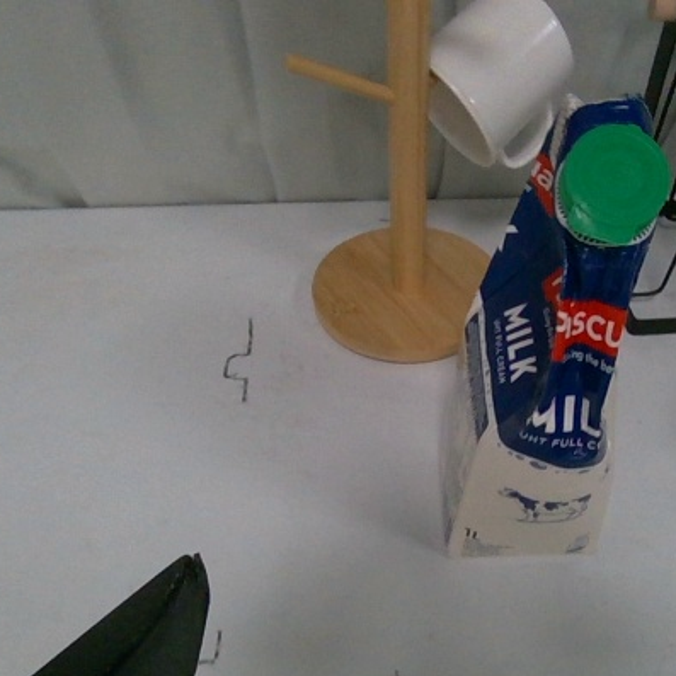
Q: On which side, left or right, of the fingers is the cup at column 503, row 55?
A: Right.
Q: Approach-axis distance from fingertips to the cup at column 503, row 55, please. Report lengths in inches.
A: Around 12.0 in.
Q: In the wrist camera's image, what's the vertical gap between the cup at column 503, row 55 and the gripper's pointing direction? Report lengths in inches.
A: 2.3 in up.
